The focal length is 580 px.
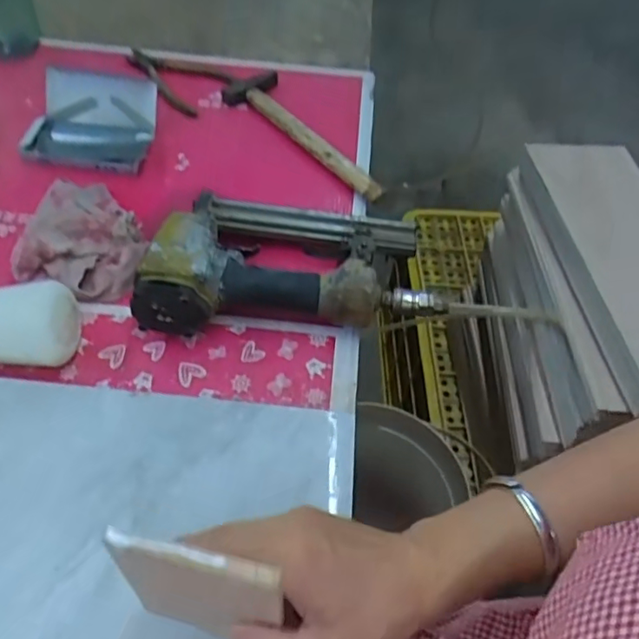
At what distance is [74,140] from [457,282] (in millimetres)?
696

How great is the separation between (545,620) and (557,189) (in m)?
0.606

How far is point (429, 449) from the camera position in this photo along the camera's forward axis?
2.677 feet

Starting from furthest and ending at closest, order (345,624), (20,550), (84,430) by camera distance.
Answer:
(84,430), (20,550), (345,624)

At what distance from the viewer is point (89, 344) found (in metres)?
0.488

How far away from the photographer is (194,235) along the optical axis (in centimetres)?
48.6

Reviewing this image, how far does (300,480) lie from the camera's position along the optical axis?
0.410 metres

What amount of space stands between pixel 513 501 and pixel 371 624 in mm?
106

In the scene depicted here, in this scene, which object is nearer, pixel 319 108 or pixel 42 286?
pixel 42 286

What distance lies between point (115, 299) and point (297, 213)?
0.184m

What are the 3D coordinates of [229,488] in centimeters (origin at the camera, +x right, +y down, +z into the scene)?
(-6.2, 11.6, 40.2)

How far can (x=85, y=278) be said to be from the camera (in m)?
0.515

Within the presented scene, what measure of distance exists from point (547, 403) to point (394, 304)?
9.93 inches

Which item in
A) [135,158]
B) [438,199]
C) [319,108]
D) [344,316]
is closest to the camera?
[344,316]

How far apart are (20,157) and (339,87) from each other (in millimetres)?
402

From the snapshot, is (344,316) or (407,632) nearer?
(407,632)

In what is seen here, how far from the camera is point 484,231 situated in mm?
1161

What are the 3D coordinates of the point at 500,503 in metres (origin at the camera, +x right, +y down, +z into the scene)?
(0.104, 0.105, 0.335)

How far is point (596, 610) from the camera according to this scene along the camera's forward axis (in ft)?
0.690

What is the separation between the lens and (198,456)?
1.358 feet

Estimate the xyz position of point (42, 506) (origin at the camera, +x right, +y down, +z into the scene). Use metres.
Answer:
(-0.184, 0.124, 0.389)

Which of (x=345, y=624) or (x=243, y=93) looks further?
(x=243, y=93)

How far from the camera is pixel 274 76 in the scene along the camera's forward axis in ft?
2.401
